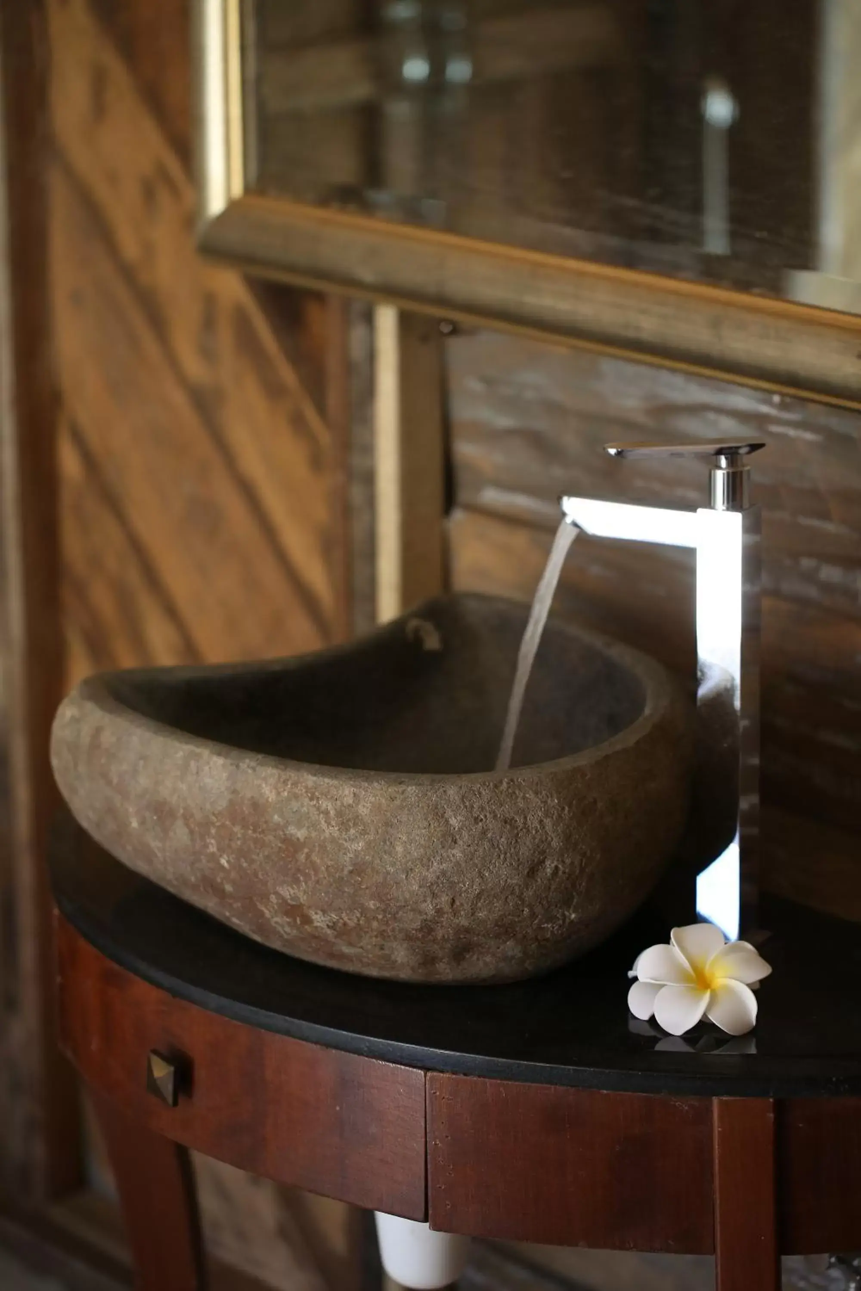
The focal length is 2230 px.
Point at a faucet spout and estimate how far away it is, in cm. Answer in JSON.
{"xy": [714, 655], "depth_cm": 134.7}
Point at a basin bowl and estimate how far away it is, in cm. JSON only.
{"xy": [393, 792], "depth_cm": 126.3}
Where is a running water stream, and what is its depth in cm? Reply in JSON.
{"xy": [534, 637], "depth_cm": 148.4}
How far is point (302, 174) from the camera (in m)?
1.760
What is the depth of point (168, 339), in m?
1.992
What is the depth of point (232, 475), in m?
1.968
